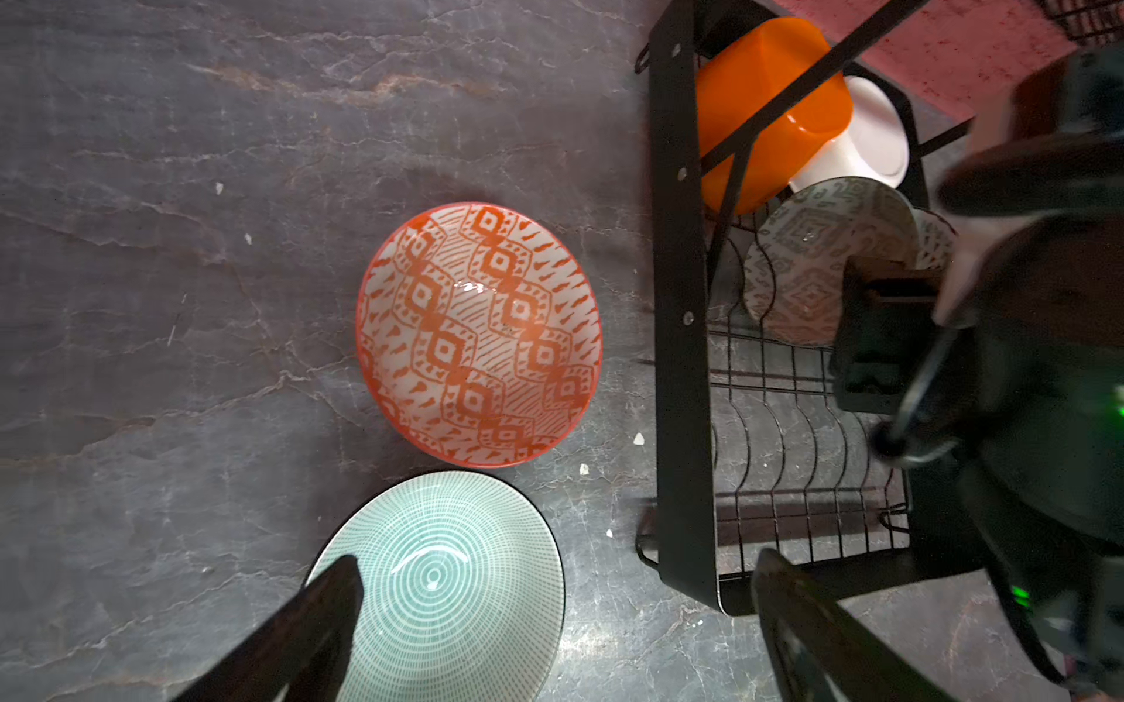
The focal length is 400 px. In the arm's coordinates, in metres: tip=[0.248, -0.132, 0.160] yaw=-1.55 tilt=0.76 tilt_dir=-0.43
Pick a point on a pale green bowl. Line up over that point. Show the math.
Pale green bowl: pixel (451, 542)
Going straight down, the gripper lands at: (461, 502)
Gap right in the image ≈ -0.001 m
Gap up in the image ≈ -0.021 m
Image right, in the arm's axes = (cos(yaw), sin(yaw)) = (cos(-1.55), sin(-1.55)) = (0.021, -1.000)
Image up, in the arm's axes = (-sin(yaw), cos(yaw)) = (1.000, 0.021)
Move = gap right × image right + gap up × image up = -0.001 × (0.021, -1.000) + (-0.021) × (1.000, 0.021) = (-0.021, 0.001) m
New position = tip + move = (0.248, -0.132) + (-0.021, 0.001) = (0.227, -0.131) m
Distance to move = √((-0.021)² + 0.001²) = 0.021 m
Lined up before the move (within 0.02 m)? 0.021 ≥ 0.02, so no
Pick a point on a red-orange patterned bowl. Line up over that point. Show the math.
Red-orange patterned bowl: pixel (477, 320)
Going straight down, the gripper lands at: (461, 502)
Gap right in the image ≈ 0.006 m
Gap up in the image ≈ 0.093 m
Image right, in the arm's axes = (cos(yaw), sin(yaw)) = (cos(-1.55), sin(-1.55)) = (0.021, -1.000)
Image up, in the arm's axes = (-sin(yaw), cos(yaw)) = (1.000, 0.021)
Move = gap right × image right + gap up × image up = 0.006 × (0.021, -1.000) + 0.093 × (1.000, 0.021) = (0.093, -0.004) m
New position = tip + move = (0.248, -0.132) + (0.093, -0.004) = (0.341, -0.136) m
Distance to move = √(0.093² + (-0.004)²) = 0.093 m
Lined up before the move (within 0.02 m)? 0.093 ≥ 0.02, so no
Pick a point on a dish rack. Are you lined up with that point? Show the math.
Dish rack: pixel (770, 474)
Going straight down, the gripper lands at: (461, 502)
Gap right in the image ≈ 0.260 m
Gap up in the image ≈ 0.002 m
Image right, in the arm's axes = (cos(yaw), sin(yaw)) = (cos(-1.55), sin(-1.55)) = (0.021, -1.000)
Image up, in the arm's axes = (-sin(yaw), cos(yaw)) = (1.000, 0.021)
Move = gap right × image right + gap up × image up = 0.260 × (0.021, -1.000) + 0.002 × (1.000, 0.021) = (0.007, -0.260) m
New position = tip + move = (0.248, -0.132) + (0.007, -0.260) = (0.255, -0.392) m
Distance to move = √(0.007² + (-0.260)²) = 0.260 m
Lined up (within 0.02 m)? 0.260 ≥ 0.02, so no
